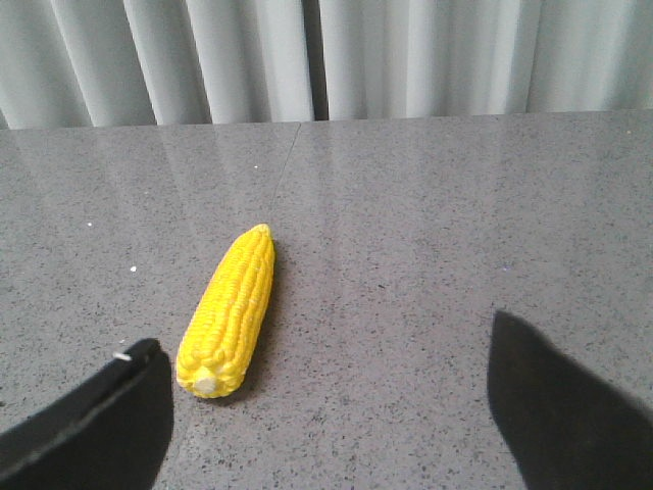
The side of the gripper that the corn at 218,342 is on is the left.
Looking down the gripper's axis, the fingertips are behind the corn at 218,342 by one hundred seventy-eight millimetres.
